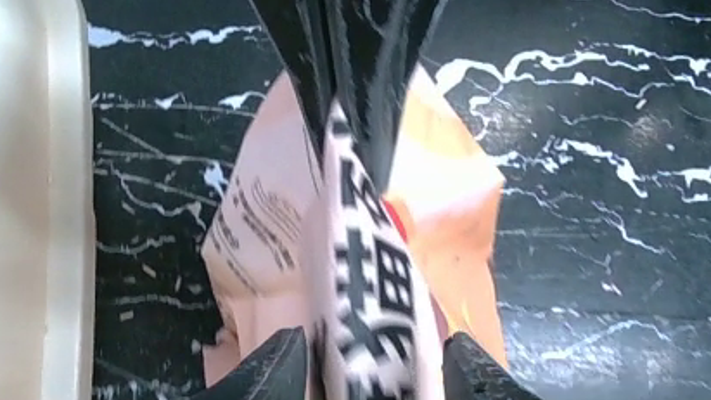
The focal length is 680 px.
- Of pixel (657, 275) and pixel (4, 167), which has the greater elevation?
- pixel (4, 167)
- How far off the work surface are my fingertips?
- about 169 millimeters
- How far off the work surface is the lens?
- about 318 millimeters
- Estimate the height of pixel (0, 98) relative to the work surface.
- about 107 millimeters
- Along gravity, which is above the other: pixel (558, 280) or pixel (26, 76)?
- pixel (26, 76)
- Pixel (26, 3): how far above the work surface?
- about 96 millimeters
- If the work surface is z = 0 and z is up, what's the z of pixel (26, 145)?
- about 99 millimeters
